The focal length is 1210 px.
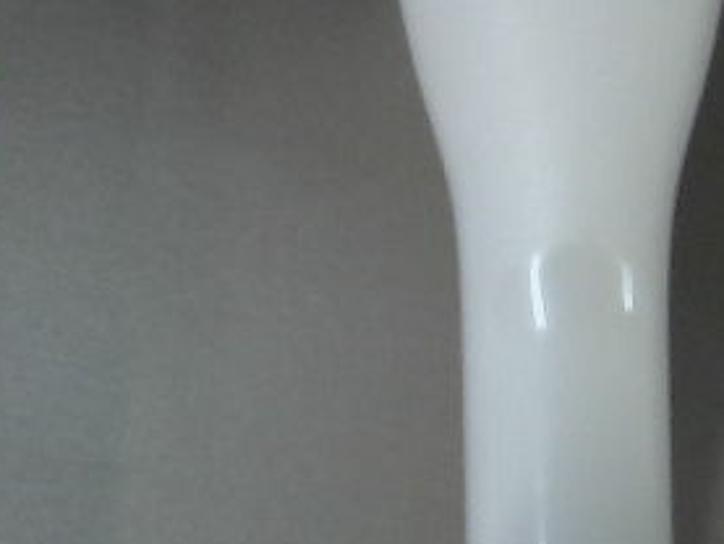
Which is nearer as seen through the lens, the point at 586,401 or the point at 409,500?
the point at 586,401

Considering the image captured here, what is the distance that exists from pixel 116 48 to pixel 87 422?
62 mm

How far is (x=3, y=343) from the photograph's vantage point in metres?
0.208

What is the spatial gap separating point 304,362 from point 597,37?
98mm

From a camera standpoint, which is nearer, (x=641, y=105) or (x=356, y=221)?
(x=641, y=105)

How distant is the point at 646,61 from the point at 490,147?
1.8 centimetres

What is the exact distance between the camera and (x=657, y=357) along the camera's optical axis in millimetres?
130

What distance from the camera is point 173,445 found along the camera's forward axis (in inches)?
8.25

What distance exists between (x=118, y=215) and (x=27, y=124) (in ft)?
0.066

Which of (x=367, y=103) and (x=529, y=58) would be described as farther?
(x=367, y=103)

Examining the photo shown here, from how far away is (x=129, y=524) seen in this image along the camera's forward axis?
0.213 metres

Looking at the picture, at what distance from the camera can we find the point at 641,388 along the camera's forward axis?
128 millimetres

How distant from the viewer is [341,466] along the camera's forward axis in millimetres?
209

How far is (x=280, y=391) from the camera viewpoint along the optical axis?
0.207 meters

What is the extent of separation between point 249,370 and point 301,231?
0.025 meters

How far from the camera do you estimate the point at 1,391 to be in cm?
20.9

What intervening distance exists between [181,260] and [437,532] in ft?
0.210

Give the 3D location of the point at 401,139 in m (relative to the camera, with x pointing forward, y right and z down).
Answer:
(0.198, 0.006, -0.021)

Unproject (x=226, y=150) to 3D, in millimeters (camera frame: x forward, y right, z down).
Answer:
(200, -22, -20)

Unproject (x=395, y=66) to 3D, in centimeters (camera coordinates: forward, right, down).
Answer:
(19.7, 0.6, -3.3)

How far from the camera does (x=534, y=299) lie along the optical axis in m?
0.127
